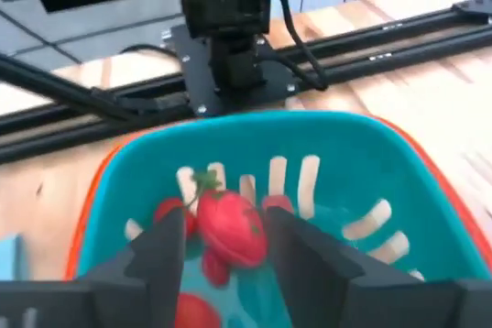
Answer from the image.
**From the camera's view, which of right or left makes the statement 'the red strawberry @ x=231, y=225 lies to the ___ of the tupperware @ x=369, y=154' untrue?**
right

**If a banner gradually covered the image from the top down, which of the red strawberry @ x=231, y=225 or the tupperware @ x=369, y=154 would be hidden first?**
the tupperware

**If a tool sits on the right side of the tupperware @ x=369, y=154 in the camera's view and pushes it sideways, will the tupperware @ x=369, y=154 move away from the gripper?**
no

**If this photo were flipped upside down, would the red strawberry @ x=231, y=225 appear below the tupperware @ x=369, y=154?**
no

